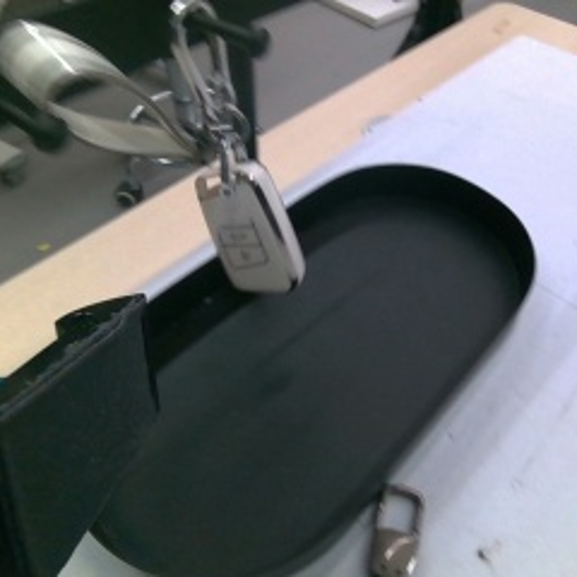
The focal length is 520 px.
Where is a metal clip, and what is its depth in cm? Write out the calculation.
Location: (395, 542)
Edges: (376, 529), (419, 534)
Apparent span = sqrt((419 - 376)^2 + (534 - 529)^2) = 43 px
True span ≈ 2.1 cm
Depth = focal length * true span / apparent span = 520 * 2.1 / 43 = 25.4 cm
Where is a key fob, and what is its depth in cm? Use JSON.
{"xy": [244, 205], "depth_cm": 21.4}
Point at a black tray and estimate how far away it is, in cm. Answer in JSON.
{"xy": [311, 376], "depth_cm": 29.0}
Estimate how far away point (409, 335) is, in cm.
31.1
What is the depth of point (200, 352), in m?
0.295
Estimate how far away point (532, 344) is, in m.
0.314
